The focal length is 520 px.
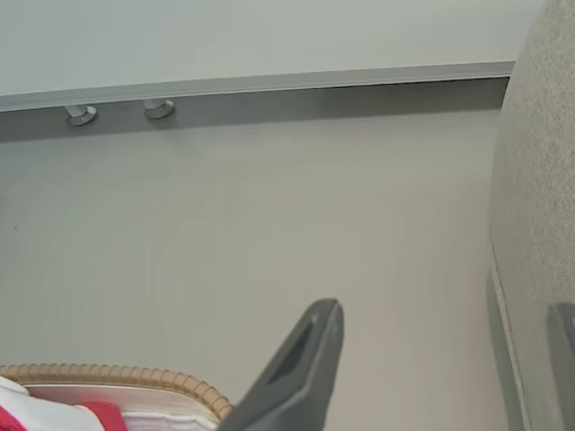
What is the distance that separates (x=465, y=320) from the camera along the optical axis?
0.461 meters

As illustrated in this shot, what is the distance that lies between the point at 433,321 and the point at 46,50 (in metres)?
0.523

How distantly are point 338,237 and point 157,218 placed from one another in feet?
0.710

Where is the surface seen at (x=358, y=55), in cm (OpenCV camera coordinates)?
(8.4, -18.5, 61.7)

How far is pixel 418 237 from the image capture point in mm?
540

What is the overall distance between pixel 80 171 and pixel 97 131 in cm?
7.5

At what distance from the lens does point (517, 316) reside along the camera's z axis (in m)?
0.284

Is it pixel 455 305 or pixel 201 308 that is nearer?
pixel 455 305

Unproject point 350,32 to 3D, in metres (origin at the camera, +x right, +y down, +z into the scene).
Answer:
(0.072, -0.203, 0.597)

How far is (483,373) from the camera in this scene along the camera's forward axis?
42.3 centimetres

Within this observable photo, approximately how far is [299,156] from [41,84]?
1.009ft

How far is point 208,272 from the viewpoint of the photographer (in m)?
0.578

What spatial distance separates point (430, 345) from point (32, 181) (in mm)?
547

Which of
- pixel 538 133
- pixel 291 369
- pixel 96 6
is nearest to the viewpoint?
pixel 291 369

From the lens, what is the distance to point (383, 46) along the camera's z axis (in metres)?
0.601

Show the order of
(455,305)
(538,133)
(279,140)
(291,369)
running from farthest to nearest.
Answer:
(279,140), (455,305), (538,133), (291,369)

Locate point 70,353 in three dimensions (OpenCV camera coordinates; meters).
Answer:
(-0.205, 0.136, 0.551)

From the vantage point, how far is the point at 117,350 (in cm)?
53.8

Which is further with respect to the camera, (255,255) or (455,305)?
(255,255)

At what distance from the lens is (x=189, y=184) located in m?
0.675

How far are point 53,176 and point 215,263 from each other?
0.916ft

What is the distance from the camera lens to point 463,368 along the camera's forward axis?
16.96 inches

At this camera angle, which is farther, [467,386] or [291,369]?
[467,386]
